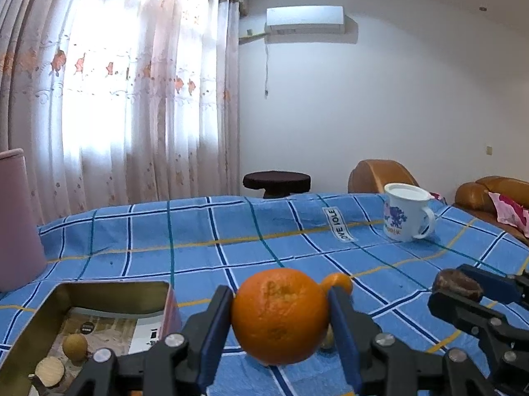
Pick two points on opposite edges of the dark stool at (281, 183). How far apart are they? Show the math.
Physical size ≈ 58.1 cm
Edges: (244, 185), (311, 182)
Size in the image = √((311 - 244)² + (185 - 182)²) = 67 px
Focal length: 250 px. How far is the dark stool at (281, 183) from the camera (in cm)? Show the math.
Distance from the camera = focal length · physical size / size in the image = 250 · 58.1 / 67 = 216.8 cm
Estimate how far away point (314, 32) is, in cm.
202.7
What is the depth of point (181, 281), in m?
0.311
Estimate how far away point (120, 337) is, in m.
0.200
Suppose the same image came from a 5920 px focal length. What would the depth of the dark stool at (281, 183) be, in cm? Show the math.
Distance from the camera = focal length · physical size / size in the image = 5920 · 58.1 / 67 = 5133.6 cm
